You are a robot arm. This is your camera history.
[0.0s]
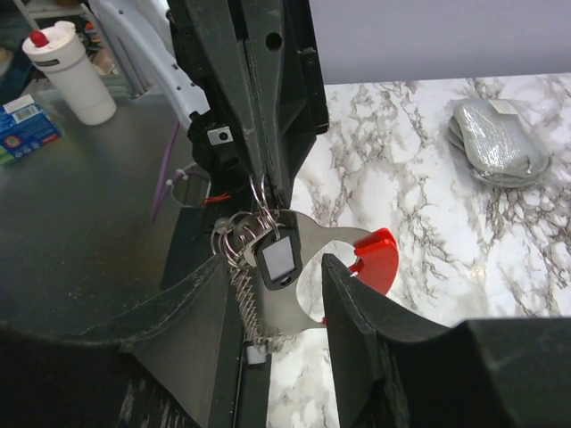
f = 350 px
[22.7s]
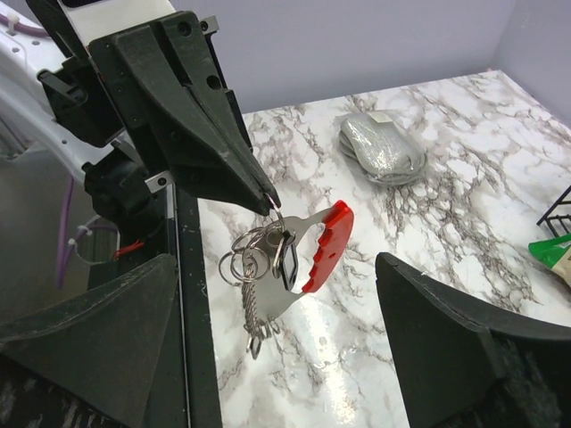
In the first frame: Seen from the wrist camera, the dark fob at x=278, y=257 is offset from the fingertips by 0.2 cm to the right.
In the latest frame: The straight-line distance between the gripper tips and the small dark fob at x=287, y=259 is 5.0 cm.
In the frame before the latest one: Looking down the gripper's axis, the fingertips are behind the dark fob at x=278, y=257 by 0.5 cm.
